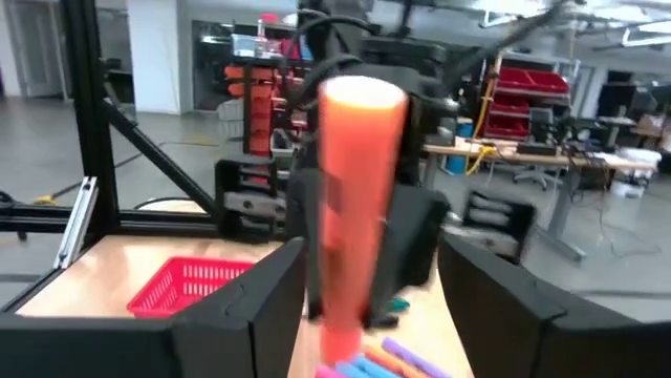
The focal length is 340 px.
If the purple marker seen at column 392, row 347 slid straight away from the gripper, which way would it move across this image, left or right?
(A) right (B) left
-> (A)
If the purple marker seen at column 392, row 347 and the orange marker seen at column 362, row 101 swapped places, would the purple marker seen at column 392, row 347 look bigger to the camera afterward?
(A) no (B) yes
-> (B)
